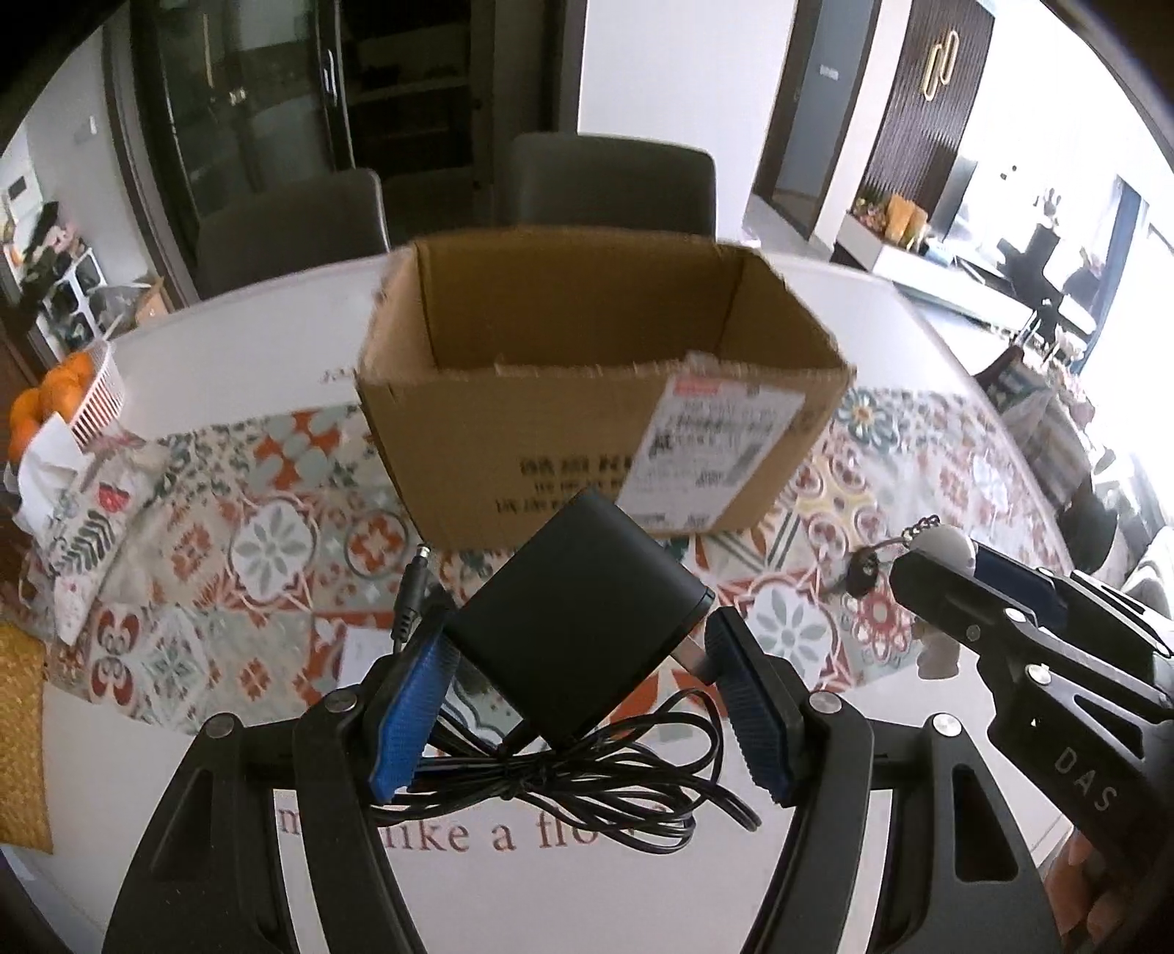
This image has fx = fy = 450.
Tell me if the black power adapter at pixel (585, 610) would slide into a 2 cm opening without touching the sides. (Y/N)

N.

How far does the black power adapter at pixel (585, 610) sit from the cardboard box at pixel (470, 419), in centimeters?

Approx. 12.0 cm.

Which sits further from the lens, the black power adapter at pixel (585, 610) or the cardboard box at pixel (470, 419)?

The cardboard box.

